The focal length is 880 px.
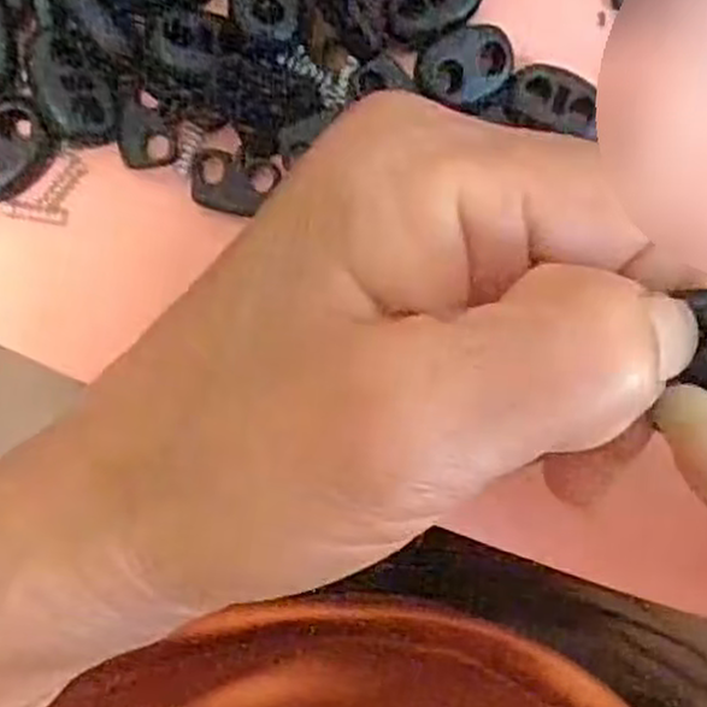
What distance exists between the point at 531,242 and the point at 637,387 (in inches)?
1.11

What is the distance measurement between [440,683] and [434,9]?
0.208 meters

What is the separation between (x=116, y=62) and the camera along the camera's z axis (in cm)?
19.0

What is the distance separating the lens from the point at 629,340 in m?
0.110

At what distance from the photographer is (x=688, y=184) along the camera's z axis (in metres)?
0.197

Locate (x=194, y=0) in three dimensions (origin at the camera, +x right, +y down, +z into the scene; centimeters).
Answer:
(-2.9, -6.7, 19.0)

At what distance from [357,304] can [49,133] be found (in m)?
0.100

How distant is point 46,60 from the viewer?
188mm

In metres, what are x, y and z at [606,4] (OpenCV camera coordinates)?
(0.056, -0.075, 0.201)

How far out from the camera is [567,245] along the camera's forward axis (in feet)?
0.421

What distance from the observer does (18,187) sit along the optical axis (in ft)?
0.636

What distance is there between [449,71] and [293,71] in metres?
0.032

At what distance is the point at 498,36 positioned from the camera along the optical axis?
195 millimetres

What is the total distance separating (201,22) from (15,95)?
3.9 centimetres

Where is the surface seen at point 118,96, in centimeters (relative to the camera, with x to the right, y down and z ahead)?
(-4.5, -4.9, 19.2)

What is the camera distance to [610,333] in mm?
109

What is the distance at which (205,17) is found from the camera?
7.49 inches
